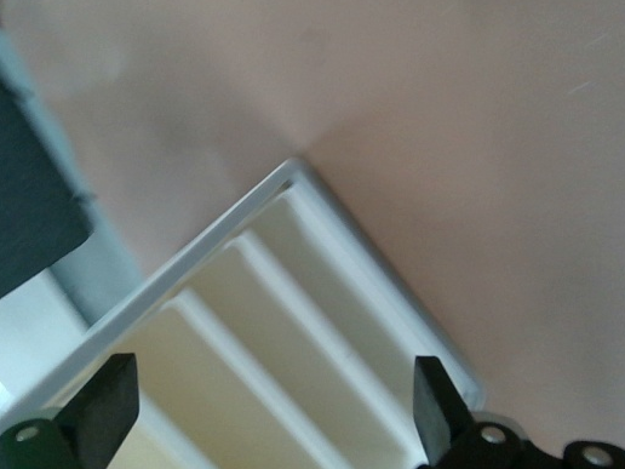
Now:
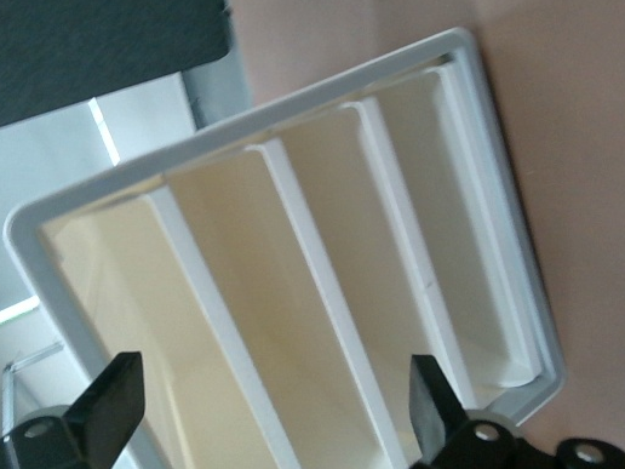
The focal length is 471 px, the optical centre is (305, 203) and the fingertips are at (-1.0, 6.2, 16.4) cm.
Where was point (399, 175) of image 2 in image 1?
[289, 279]
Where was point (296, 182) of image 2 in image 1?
[213, 316]
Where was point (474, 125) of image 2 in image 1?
[329, 221]
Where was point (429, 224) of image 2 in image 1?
[328, 307]
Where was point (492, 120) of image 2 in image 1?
[342, 212]
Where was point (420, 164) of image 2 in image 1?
[302, 264]
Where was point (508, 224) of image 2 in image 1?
[385, 281]
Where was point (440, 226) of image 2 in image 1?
[337, 304]
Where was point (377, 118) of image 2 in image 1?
[258, 242]
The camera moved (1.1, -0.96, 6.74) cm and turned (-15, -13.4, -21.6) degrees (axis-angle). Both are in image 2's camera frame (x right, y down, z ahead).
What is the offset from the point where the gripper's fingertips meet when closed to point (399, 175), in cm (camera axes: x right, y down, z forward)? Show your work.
Same point in image 1: (289, 279)
Lens distortion: small
Without the rotation = (289, 279) rotated by (15, 13.4, 21.6) degrees = (394, 167)
Parallax in y = 167 - 175 = -8 px, too small to triangulate
Depth ≈ 30.1 cm
Right of the camera = (x - centre x) × depth / focal length = (399 - 305) × 30.1 / 471 = 6.0 cm
Down from the camera = (y - centre y) × depth / focal length = (175 - 203) × 30.1 / 471 = -1.8 cm
Offset = (right, down, depth) - fingertips = (6.0, -1.8, 30.1) - (-1.0, 6.2, 16.4) = (7.0, -8.0, 13.7) cm
Is that point where the fingertips would close? no
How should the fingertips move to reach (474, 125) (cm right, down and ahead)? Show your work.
Same point in image 1: (329, 221)
Lens distortion: small
Without the rotation = (329, 221) rotated by (15, 13.4, 21.6) degrees = (458, 126)
Parallax in x = 458 - 474 = -16 px
Pixels from centre = 458 - 305 = 153 px
Depth = (focal length × move right - pixels from centre × move ahead) / parallax = (471 × 1.1 - 153 × 6.74) / (-16) = (518.1 - 1031.22) / (-16) = -513.12 / (-16) = 32.1 cm
Right of the camera = (x - centre x) × depth / focal length = (474 - 305) × 32.1 / 471 = 11.5 cm
Down from the camera = (y - centre y) × depth / focal length = (125 - 203) × 32.1 / 471 = -5.3 cm
Offset = (right, down, depth) - fingertips = (11.5, -5.3, 32.1) - (-1.0, 6.2, 16.4) = (12.5, -11.5, 15.7) cm
Is that point where the fingertips would close? no
